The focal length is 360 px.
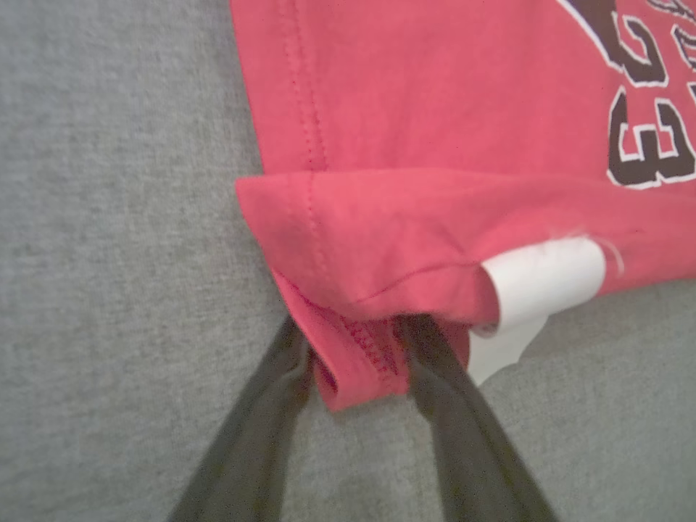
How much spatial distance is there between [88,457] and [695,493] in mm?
268

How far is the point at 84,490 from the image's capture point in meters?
0.073

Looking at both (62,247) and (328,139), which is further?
(328,139)

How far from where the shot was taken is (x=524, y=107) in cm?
12.9

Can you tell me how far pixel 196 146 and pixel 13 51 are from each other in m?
0.044

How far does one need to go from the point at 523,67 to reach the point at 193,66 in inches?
4.36

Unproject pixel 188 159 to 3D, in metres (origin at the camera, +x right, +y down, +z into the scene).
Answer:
(-0.039, -0.025, 0.089)

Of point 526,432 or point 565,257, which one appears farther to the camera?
point 526,432

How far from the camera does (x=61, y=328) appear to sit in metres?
0.076

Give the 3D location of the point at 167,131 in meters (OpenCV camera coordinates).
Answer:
(-0.044, -0.032, 0.089)

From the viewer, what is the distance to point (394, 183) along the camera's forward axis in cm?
7.6

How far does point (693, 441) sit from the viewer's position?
0.526 feet

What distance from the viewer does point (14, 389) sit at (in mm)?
71

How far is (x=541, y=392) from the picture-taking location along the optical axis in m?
0.120

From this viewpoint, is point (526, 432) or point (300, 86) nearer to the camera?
point (300, 86)

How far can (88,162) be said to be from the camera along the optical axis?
0.269 feet

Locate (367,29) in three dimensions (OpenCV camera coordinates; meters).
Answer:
(0.006, -0.069, 0.107)

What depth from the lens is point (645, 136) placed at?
0.153 m

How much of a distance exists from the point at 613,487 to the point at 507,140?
14.8 centimetres

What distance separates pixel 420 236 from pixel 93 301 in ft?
0.239

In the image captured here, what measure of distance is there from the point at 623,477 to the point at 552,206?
134mm
